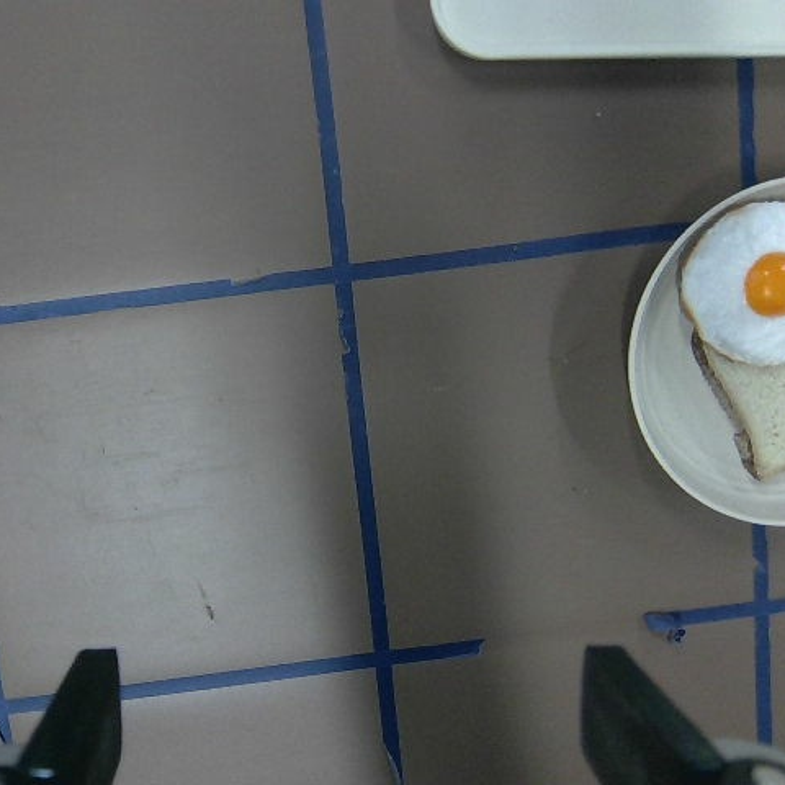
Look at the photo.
1. What left-right shift would put the TCP in line with the fried egg?
Just about 23.8 cm right.
2. Does the TCP fall short of the bread at (762, 396) after 10 cm along its heading?
yes
3. Is the bread at (762, 396) left or right of the robot hand?
From what I can see, right.
4. tcp to the fried egg along the approach axis, how far
About 27.0 cm along the axis.
5. My hand camera: how far up or down to the fried egg from my aim?
Target offset 9.7 cm up.
